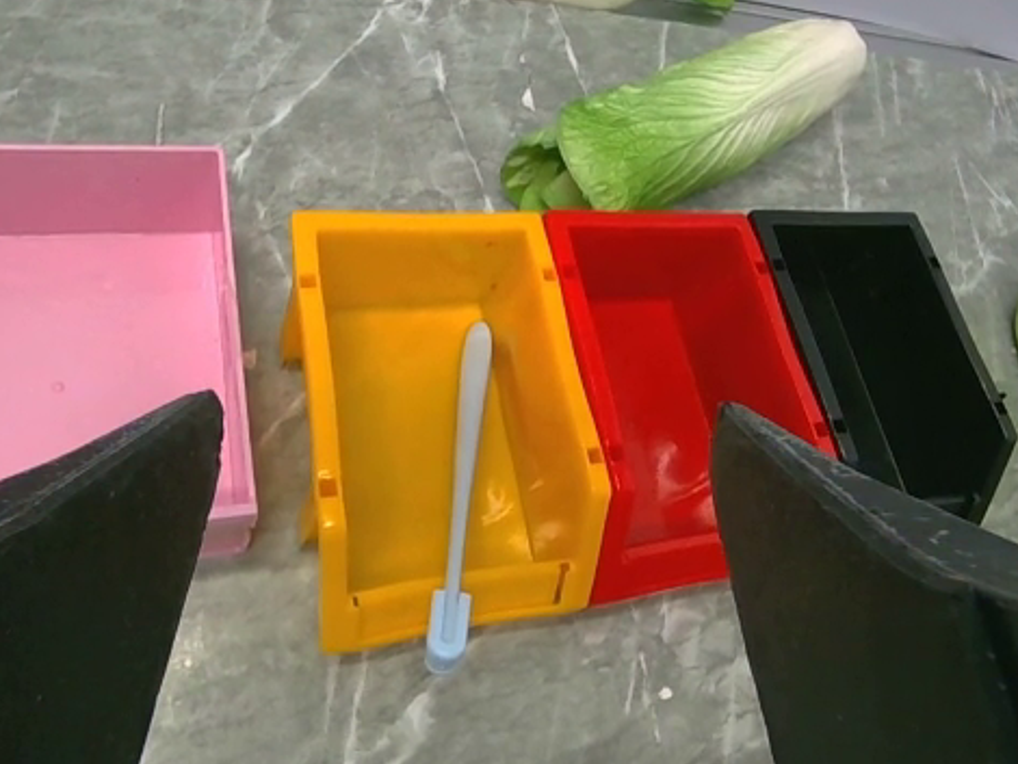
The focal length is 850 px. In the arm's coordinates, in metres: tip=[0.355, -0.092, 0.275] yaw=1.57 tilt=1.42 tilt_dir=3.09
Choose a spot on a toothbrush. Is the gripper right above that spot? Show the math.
Toothbrush: at (449, 615)
Where the gripper would land: (295, 651)
Gap right in the image ≈ 0.052 m
Gap up in the image ≈ 0.007 m
Image right, in the arm's axes = (cos(yaw), sin(yaw)) = (cos(1.57), sin(1.57)) = (0.001, 1.000)
Image up, in the arm's axes = (-sin(yaw), cos(yaw)) = (-1.000, 0.001)
Move = gap right × image right + gap up × image up = 0.052 × (0.001, 1.000) + 0.007 × (-1.000, 0.001) = (-0.007, 0.052) m
New position = tip + move = (0.355, -0.092) + (-0.007, 0.052) = (0.348, -0.040) m
Distance to move = √((-0.007)² + 0.052²) = 0.052 m
Lined up (within 0.02 m)? 0.052 ≥ 0.02, so no
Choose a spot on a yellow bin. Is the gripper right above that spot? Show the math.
Yellow bin: at (393, 286)
Where the gripper would land: (295, 651)
Gap right in the image ≈ 0.023 m
Gap up in the image ≈ 0.169 m
Image right, in the arm's axes = (cos(yaw), sin(yaw)) = (cos(1.57), sin(1.57)) = (0.001, 1.000)
Image up, in the arm's axes = (-sin(yaw), cos(yaw)) = (-1.000, 0.001)
Move = gap right × image right + gap up × image up = 0.023 × (0.001, 1.000) + 0.169 × (-1.000, 0.001) = (-0.169, 0.023) m
New position = tip + move = (0.355, -0.092) + (-0.169, 0.023) = (0.186, -0.069) m
Distance to move = √((-0.169)² + 0.023²) = 0.171 m
Lined up (within 0.02 m)? 0.171 ≥ 0.02, so no
